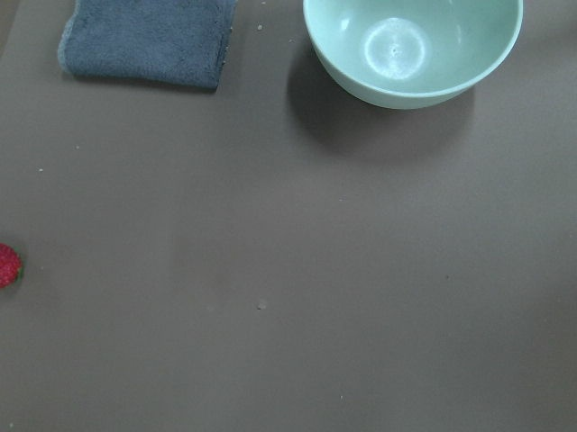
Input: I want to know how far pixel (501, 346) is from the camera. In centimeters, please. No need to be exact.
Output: 27 centimeters.
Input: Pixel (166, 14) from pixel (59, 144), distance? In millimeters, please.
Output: 128 millimeters.
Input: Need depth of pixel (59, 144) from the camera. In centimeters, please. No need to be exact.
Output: 31 centimeters.
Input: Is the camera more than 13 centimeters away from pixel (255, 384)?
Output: Yes.
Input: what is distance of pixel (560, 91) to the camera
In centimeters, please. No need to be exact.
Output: 30 centimeters.
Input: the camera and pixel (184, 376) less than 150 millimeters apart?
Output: No.
